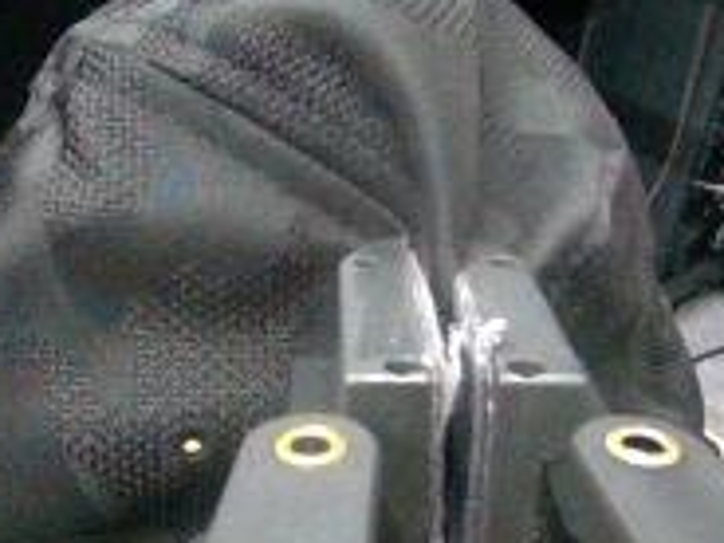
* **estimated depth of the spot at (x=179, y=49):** 127 mm
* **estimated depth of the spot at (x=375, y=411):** 80 mm
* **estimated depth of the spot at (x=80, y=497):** 115 mm
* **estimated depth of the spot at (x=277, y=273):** 121 mm
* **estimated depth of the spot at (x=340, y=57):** 129 mm
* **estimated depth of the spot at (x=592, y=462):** 71 mm
